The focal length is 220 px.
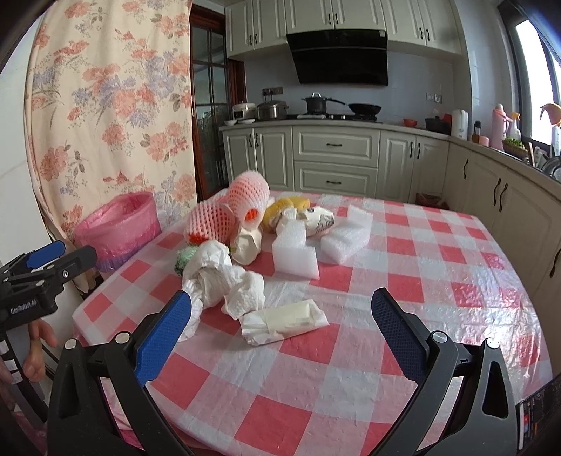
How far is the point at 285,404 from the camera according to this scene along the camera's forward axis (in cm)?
16.0

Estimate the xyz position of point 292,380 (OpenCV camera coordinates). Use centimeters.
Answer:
(1.1, 15.0, 18.3)

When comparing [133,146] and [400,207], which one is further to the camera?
[133,146]

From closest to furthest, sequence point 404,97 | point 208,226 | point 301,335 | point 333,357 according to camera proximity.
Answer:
point 333,357, point 301,335, point 208,226, point 404,97

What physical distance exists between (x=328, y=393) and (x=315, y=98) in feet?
6.78

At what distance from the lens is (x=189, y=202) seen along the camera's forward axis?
0.89 meters

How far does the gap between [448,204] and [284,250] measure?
5.106 feet

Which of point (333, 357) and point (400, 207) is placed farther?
point (400, 207)

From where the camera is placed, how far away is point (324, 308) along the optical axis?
263mm

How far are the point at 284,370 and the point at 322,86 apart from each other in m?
2.34

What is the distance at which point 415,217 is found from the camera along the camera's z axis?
454mm

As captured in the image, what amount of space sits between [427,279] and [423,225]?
0.626 feet

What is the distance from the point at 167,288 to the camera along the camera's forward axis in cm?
30.7

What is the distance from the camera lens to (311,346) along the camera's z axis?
21.6 centimetres

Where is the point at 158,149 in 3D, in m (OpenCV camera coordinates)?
(-0.471, -0.315, 0.689)

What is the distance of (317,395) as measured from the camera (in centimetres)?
16.5

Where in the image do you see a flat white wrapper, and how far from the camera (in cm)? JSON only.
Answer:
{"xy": [284, 321], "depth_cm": 22.3}

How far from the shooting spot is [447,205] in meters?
1.25
